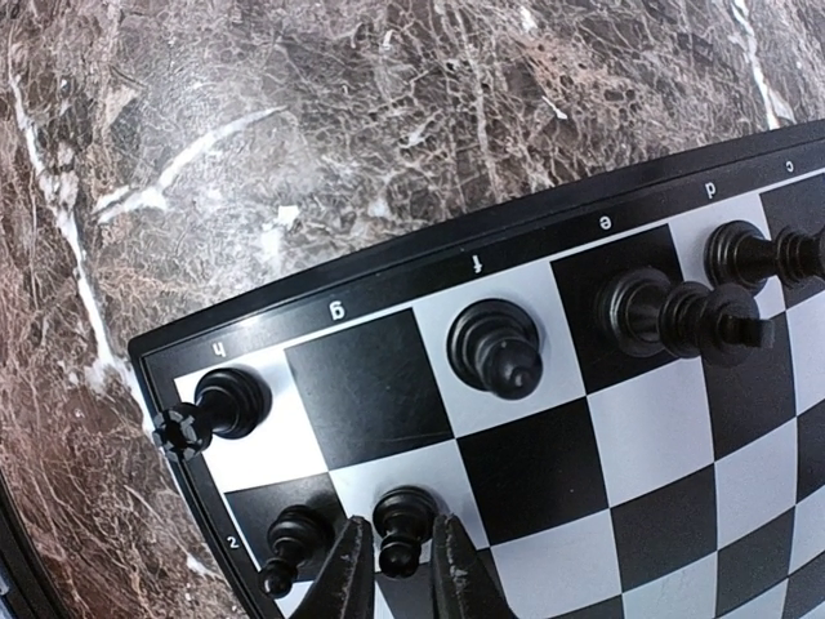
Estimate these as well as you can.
(1) How far ahead of the fingertips, along the gripper's axis, is the rook located at (226, 404)? Roughly is fine. Reply in plain English.
Solution: Looks like 12 mm.
(2) distance from fingertips to the board located at (375, 388)? Roughly is fine. Reply in plain English.
Solution: The gap is 35 mm.
(3) Determine whether the gripper is lined up with the rook located at (226, 404) to a tolerance of 30 mm.
Solution: no
(4) Distance and direction, both horizontal and vertical, from the gripper's aim to the black pawn located at (401, 522)? Roughly is fine. Reply in plain English.
Solution: Correction is 0 mm to the left and 10 mm up.
(5) camera to the black pawn located at (401, 522) distance pls
Roughly is fine. Reply in plain English.
Solution: I'd say 86 mm.
